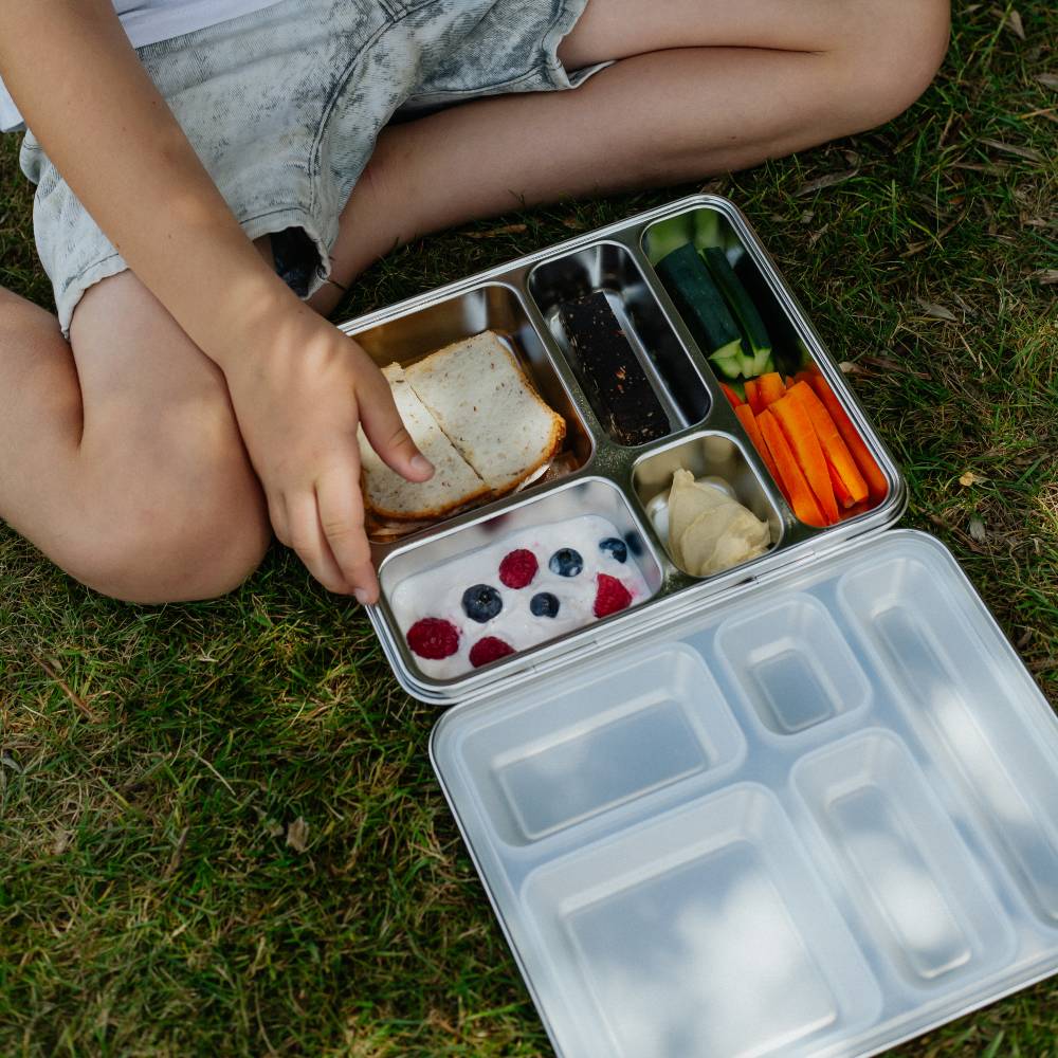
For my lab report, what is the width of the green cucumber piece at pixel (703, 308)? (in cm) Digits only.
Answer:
2.3
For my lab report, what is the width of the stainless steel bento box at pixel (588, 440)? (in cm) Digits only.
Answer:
22.7
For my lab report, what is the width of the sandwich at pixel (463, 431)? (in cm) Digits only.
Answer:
8.7
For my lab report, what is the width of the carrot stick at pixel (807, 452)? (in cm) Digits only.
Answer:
1.3
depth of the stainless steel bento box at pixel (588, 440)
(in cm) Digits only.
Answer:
82.9
